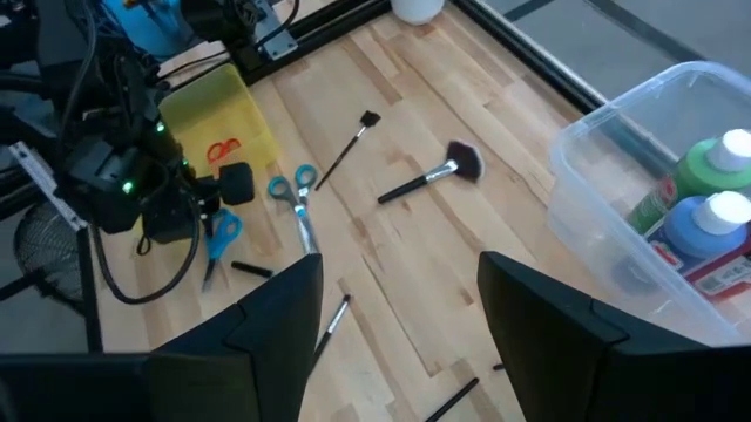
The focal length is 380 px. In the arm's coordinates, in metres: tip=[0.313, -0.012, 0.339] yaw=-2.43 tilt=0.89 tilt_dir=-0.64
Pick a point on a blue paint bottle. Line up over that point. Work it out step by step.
Blue paint bottle: at (699, 232)
Going straight down, the gripper lands at: (465, 379)
Gap right in the picture ≈ 0.194 m
Gap up in the picture ≈ 0.090 m
Picture right, in the arm's axes = (cos(yaw), sin(yaw)) = (cos(-2.43), sin(-2.43)) = (-0.757, -0.653)
Picture up, in the arm's axes = (-sin(yaw), cos(yaw)) = (0.653, -0.757)
Move = gap right × picture right + gap up × picture up = 0.194 × (-0.757, -0.653) + 0.090 × (0.653, -0.757) = (-0.088, -0.195) m
Target = tip + move = (0.313, -0.012) + (-0.088, -0.195) = (0.225, -0.207) m
Length of the move = √((-0.088)² + (-0.195)²) = 0.214 m
Lined up before the move (within 0.02 m)? 0.214 ≥ 0.02, so no
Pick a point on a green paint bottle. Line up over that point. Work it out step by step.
Green paint bottle: at (712, 170)
Going straight down, the gripper lands at: (465, 379)
Gap right in the picture ≈ 0.224 m
Gap up in the picture ≈ 0.145 m
Picture right, in the arm's axes = (cos(yaw), sin(yaw)) = (cos(-2.43), sin(-2.43)) = (-0.757, -0.653)
Picture up, in the arm's axes = (-sin(yaw), cos(yaw)) = (0.653, -0.757)
Move = gap right × picture right + gap up × picture up = 0.224 × (-0.757, -0.653) + 0.145 × (0.653, -0.757) = (-0.075, -0.256) m
Target = tip + move = (0.313, -0.012) + (-0.075, -0.256) = (0.238, -0.268) m
Length of the move = √((-0.075)² + (-0.256)²) = 0.267 m
Lined up before the move (within 0.02 m)? 0.267 ≥ 0.02, so no
